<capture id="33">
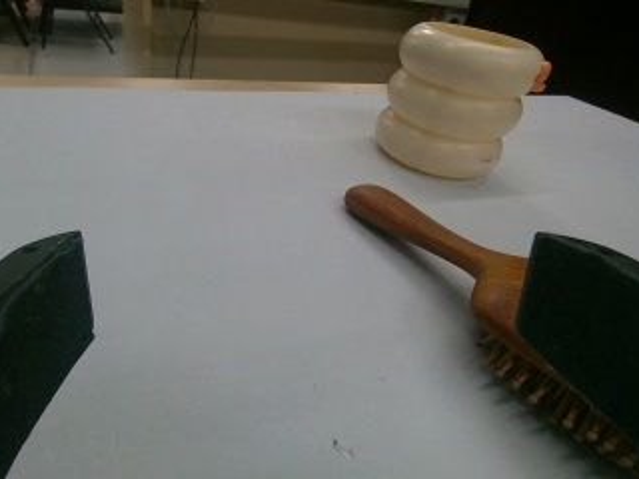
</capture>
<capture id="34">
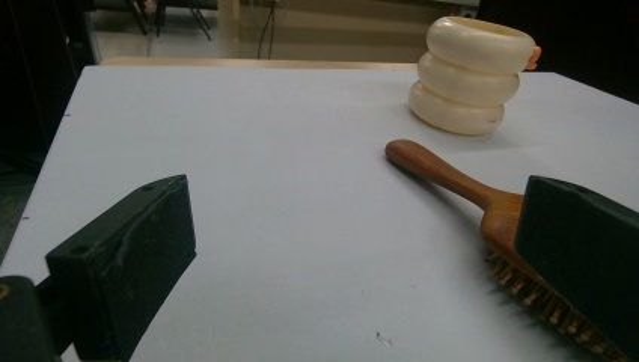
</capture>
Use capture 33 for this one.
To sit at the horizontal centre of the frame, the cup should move left.
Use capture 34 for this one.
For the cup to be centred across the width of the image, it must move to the left.
